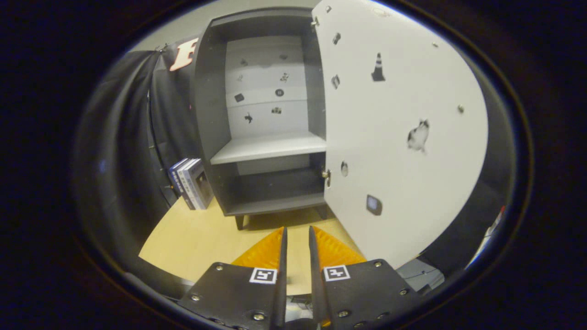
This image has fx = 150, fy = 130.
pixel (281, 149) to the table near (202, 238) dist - 49.7 centimeters.
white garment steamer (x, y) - No white garment steamer in this image.
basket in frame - N.
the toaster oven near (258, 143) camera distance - Not in frame.
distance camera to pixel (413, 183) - 14.5 centimeters.
